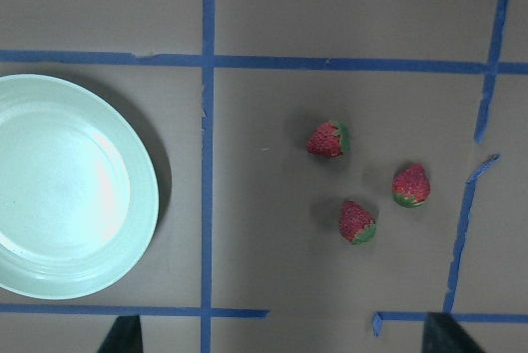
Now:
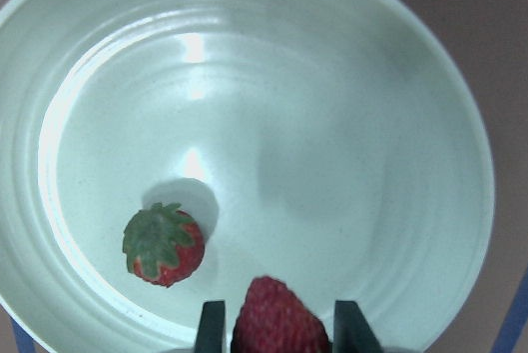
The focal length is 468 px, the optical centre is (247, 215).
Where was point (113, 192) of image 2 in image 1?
[3, 184]
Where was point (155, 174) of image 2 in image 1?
[22, 174]
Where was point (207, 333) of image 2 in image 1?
on the gripper
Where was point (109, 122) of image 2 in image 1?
out of view
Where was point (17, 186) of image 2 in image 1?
out of view
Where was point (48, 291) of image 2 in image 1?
out of view
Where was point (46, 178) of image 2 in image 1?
out of view
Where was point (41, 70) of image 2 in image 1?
out of view
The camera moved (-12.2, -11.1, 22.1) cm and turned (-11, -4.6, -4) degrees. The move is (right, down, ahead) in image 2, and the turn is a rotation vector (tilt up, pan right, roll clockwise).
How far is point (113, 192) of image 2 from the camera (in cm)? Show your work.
In image 1: (3, 184)
Lens distortion: small
Without the rotation = (3, 184) rotated by (11, 4.6, 4) degrees = (47, 79)
Shift in y = 79 - 192 = -113 px
Pixels from centre = 79 - 215 = -136 px
Depth = (focal length * move down - pixels from centre * move ahead) / shift = (468 * (-11.1) - (-136) * 22.1) / (-113) = (-5194.8 - (-3005.6)) / (-113) = -2189.2 / (-113) = 19.4 cm
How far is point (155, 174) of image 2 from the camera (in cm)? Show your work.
In image 1: (22, 174)
Lens distortion: small
Without the rotation = (22, 174) rotated by (11, 4.6, 4) degrees = (66, 69)
Shift in y = 69 - 174 = -105 px
Pixels from centre = 69 - 215 = -146 px
Depth = (focal length * move down - pixels from centre * move ahead) / shift = (468 * (-11.1) - (-146) * 22.1) / (-105) = (-5194.8 - (-3226.6)) / (-105) = -1968.2 / (-105) = 18.7 cm
